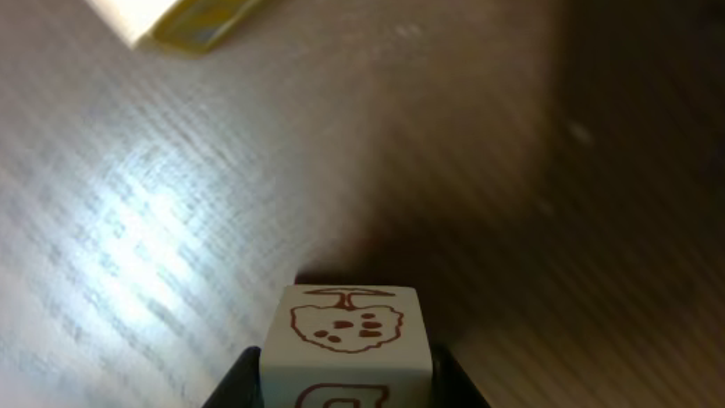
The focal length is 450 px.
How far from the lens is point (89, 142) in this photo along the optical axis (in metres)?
0.100

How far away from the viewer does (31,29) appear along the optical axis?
9.5 centimetres

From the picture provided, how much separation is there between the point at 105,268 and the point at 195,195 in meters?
0.030

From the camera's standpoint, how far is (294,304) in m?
0.097

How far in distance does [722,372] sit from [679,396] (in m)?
0.012

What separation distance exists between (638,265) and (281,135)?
0.293 feet

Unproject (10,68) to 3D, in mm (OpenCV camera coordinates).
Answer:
(-78, -30, 96)

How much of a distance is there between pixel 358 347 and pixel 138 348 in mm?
63

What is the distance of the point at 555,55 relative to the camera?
10.0 cm

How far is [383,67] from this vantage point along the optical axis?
0.325 ft

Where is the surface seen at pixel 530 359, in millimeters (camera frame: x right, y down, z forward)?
(42, 39, 114)

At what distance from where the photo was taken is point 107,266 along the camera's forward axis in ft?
0.349

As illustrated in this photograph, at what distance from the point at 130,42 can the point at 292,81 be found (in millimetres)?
36

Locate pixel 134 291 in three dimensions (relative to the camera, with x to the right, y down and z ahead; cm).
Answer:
(-5.7, 2.2, 10.8)

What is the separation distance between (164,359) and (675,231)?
12.8 centimetres

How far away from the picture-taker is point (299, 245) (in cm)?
10.7

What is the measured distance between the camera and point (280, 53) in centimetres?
9.8

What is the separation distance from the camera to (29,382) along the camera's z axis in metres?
0.112
